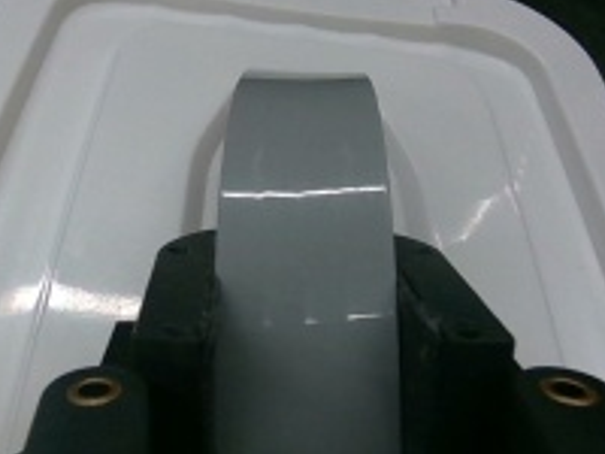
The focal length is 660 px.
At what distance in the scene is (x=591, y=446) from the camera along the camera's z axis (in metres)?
0.06

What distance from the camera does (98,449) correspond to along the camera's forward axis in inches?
2.32

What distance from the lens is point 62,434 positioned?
0.198 feet

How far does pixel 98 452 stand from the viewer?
0.06 meters

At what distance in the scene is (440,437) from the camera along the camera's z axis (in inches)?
3.03

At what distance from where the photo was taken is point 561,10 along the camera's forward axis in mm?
1762

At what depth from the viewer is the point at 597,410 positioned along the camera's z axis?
69 mm

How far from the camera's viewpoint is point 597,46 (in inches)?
66.17
